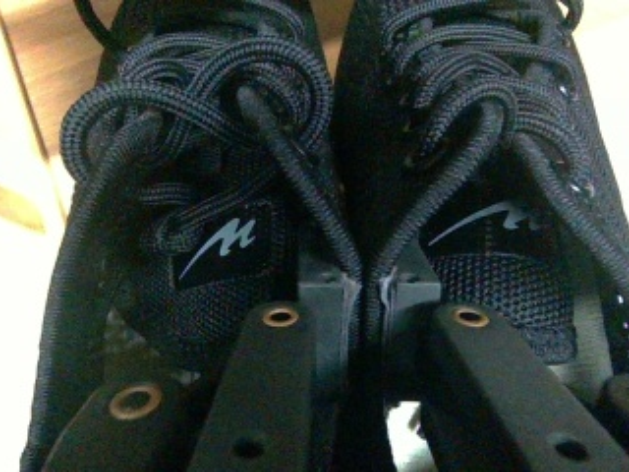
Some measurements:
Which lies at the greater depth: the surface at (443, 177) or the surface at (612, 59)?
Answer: surface at (612, 59)
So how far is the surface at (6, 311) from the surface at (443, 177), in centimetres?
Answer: 20.7
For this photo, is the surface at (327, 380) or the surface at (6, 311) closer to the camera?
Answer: surface at (327, 380)
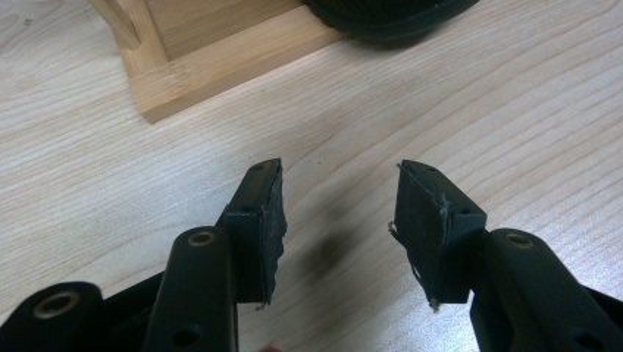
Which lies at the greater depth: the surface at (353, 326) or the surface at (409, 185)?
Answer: surface at (353, 326)
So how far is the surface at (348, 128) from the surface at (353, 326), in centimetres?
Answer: 8.2
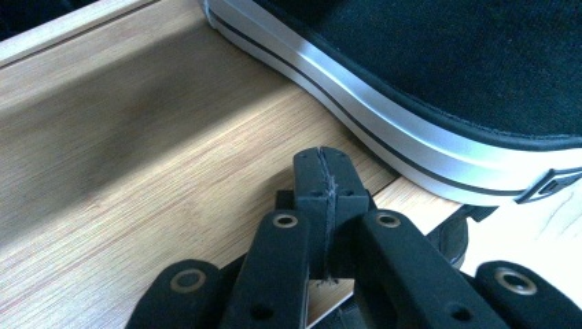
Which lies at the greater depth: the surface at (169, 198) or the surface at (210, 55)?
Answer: surface at (210, 55)
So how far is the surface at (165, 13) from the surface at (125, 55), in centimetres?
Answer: 4.0
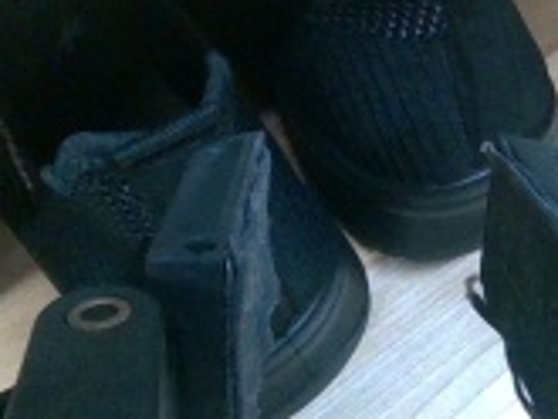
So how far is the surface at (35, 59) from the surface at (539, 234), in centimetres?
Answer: 16.4
